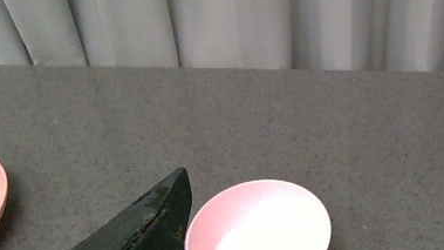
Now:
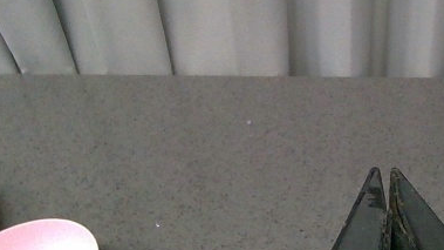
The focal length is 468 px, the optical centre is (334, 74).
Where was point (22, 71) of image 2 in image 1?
[35, 62]
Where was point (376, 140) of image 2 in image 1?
[375, 128]
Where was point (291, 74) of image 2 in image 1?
[293, 67]
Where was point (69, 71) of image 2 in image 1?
[80, 62]
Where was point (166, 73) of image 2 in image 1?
[173, 65]
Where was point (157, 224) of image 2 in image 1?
hidden
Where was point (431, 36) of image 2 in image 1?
[429, 32]
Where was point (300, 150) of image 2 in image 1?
[302, 138]
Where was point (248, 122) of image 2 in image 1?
[252, 111]
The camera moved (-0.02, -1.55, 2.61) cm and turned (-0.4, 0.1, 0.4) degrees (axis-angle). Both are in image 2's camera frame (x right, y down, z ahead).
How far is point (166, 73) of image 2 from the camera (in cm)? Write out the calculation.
Same point in image 1: (173, 65)
Lens distortion: small
With the camera's turn undone = (173, 65) rotated by (0.4, -0.1, -0.4) degrees = (172, 63)
Disparity in y = 63 - 73 = -10 px
Pixels from centre = 63 - 74 = -11 px
Depth = (focal length * move down - pixels from centre * move ahead) / disparity = (468 * (-1.55) - (-11) * 2.61) / (-10) = (-725.4 - (-28.71)) / (-10) = -696.69 / (-10) = 69.7 cm
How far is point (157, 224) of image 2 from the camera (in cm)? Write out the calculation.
Same point in image 1: hidden, so can't triangulate
Depth: about 45.8 cm
